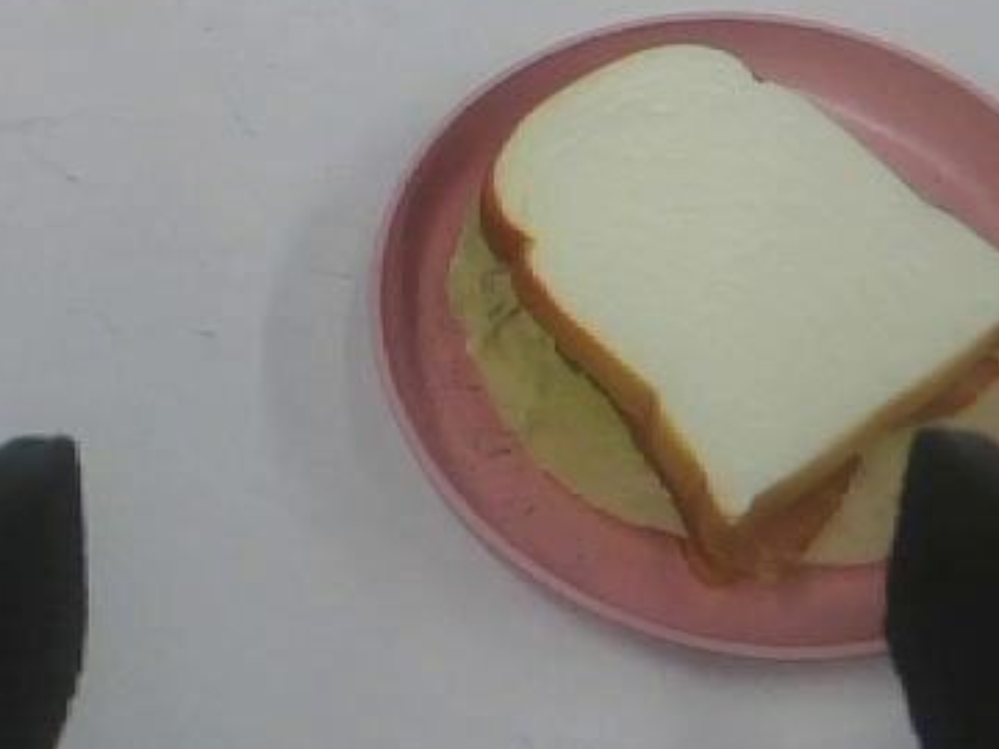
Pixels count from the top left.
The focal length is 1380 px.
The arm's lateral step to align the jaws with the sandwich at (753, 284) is 0.07 meters to the right.
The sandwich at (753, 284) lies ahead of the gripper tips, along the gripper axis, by 0.22 meters.
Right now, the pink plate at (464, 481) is 0.26 meters from the gripper tips.
